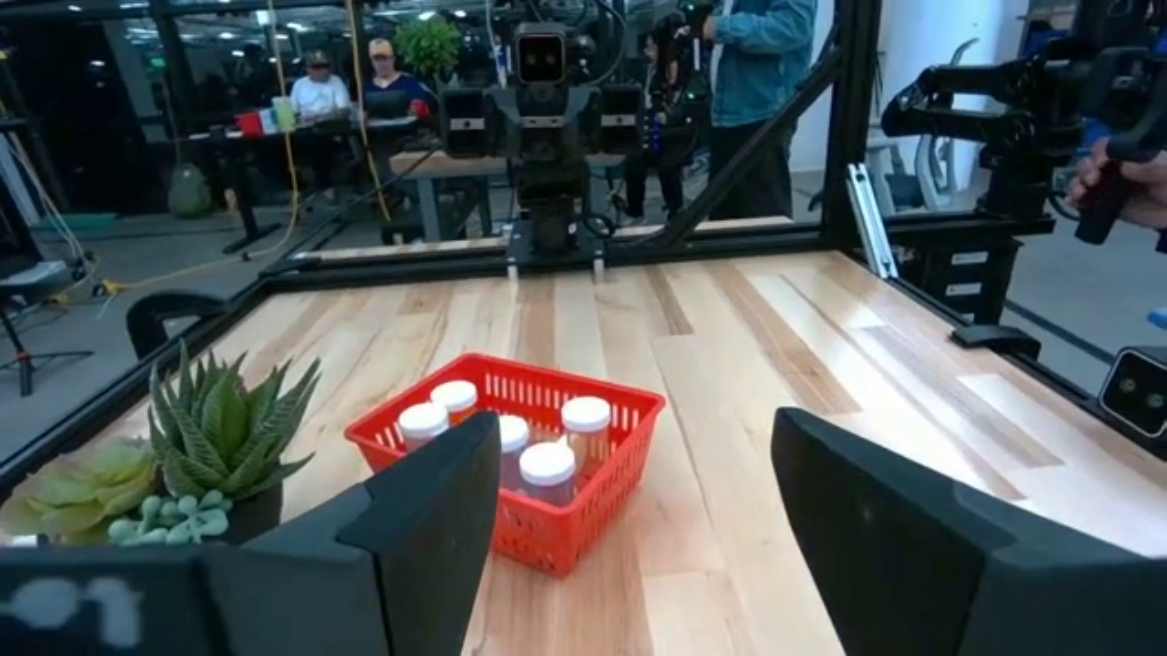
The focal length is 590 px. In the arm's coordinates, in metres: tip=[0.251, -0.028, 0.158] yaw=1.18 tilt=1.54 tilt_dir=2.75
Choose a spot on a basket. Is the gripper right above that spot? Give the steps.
Basket: at (547, 520)
Spot straight below the gripper: below the picture
Gap right in the picture: about -0.035 m
Gap up in the picture: about 0.129 m
Picture right, in the arm's axes = (cos(yaw), sin(yaw)) = (cos(1.18), sin(1.18)) = (0.381, 0.925)
Picture up, in the arm's axes = (-sin(yaw), cos(yaw)) = (-0.925, 0.381)
Move = gap right * picture right + gap up * picture up = -0.035 * (0.381, 0.925) + 0.129 * (-0.925, 0.381) = (-0.133, 0.017) m
Target = tip + move = (0.251, -0.028) + (-0.133, 0.017) = (0.118, -0.011) m
Distance to move = sqrt((-0.133)^2 + 0.017^2) = 0.134 m
Lined up (within 0.02 m)? 0.134 >= 0.02, so no
